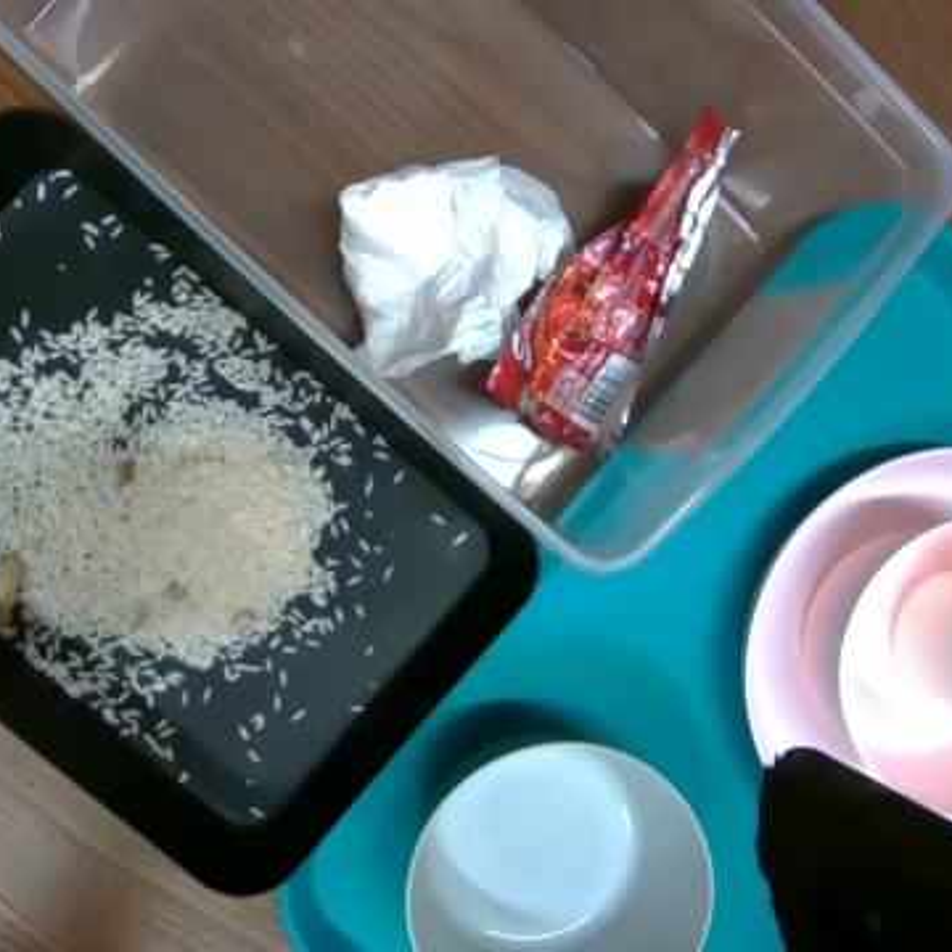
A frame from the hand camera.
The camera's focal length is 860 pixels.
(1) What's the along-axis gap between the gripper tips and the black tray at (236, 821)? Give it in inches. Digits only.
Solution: 7.6
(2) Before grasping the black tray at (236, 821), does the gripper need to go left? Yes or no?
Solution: Yes.
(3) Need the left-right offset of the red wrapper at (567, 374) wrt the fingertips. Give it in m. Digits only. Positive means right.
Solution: +0.080
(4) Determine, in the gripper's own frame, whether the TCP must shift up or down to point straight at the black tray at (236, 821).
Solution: down
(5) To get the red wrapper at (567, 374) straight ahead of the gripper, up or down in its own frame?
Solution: down
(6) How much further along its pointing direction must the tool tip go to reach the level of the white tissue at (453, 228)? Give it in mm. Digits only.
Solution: 247
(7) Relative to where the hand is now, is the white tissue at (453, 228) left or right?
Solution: right
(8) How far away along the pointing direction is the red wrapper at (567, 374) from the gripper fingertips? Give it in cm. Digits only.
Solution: 24.1
